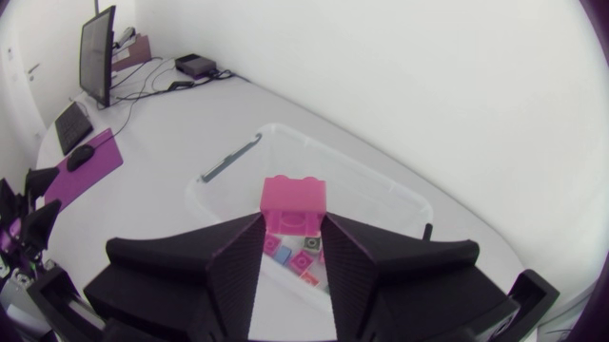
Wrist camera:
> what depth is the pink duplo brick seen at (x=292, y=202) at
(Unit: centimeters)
10.1 cm
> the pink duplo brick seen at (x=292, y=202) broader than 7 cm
no
